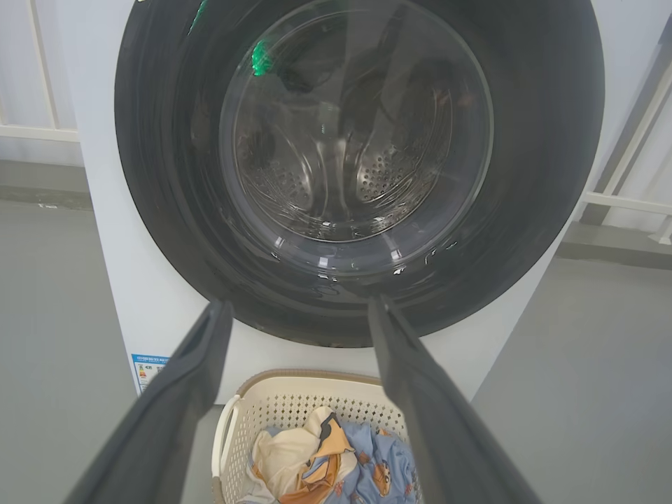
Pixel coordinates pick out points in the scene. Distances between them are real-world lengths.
The vector from the spot at pixel (x=96, y=262) to the spot at pixel (x=543, y=435) has a length of 108.3 centimetres.
The camera is separated from the spot at pixel (x=56, y=305) by 74.1 centimetres.
Checking the spot at pixel (x=543, y=435) against the spot at pixel (x=610, y=360), the one with less depth is the spot at pixel (x=543, y=435).
In the real scene, the spot at pixel (x=610, y=360) and the spot at pixel (x=342, y=106) are separated by 90.4 centimetres, point to point.
A straight line from the spot at pixel (x=56, y=305) to the spot at pixel (x=617, y=250) would be 168.8 centimetres long.
Measured from the camera, the spot at pixel (x=342, y=106) is 38.6 centimetres away.
